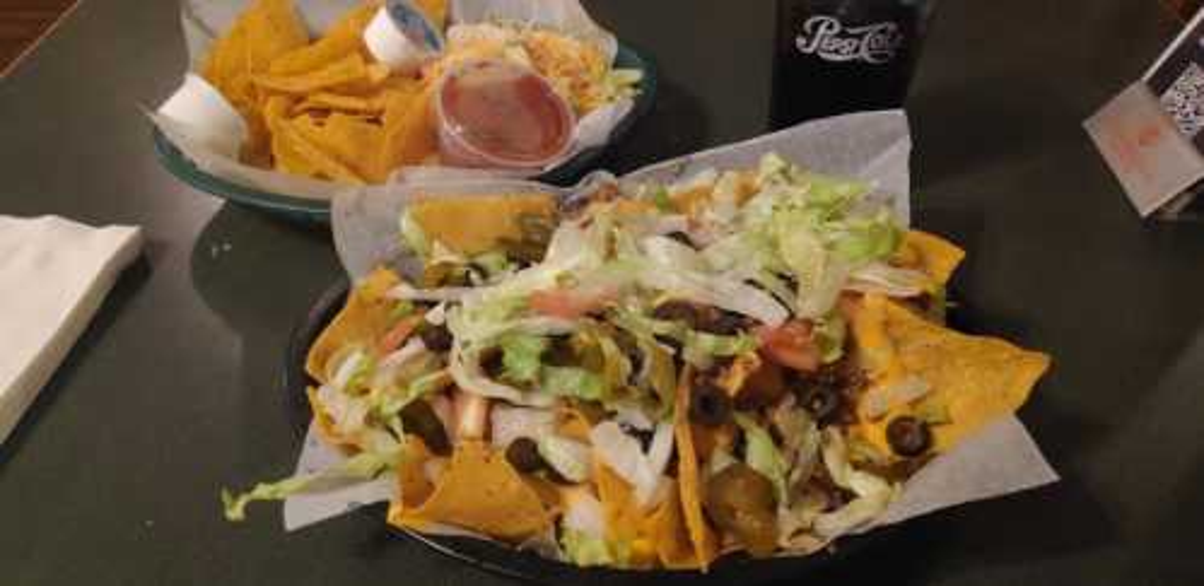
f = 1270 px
1. which is deeper the clear plastic cup or the basket of tortilla chips at pixel column 659, row 372
1: the basket of tortilla chips
2: the clear plastic cup
2
2. Which is more close to camera, the tortilla chip at pixel column 691, row 478 or the white paper liner at pixel column 807, row 148?
1: the tortilla chip
2: the white paper liner
1
3. Please compute the straight-line distance between the clear plastic cup at pixel column 500, row 116 and the tortilla chip at pixel column 691, row 478.
1: 7 in
2: 15 in
3: 10 in
4: 22 in
3
4. Who is nearer to the camera, the shredded lettuce at pixel column 310, row 481 or the green plate?
1: the green plate
2: the shredded lettuce
2
